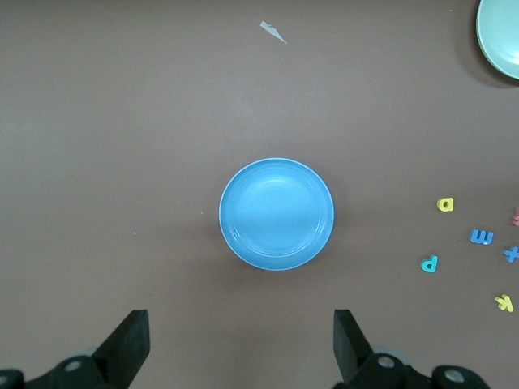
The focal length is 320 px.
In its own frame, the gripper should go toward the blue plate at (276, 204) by 3.6 cm right and 1.6 cm up.
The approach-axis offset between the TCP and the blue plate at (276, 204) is 39.4 cm.
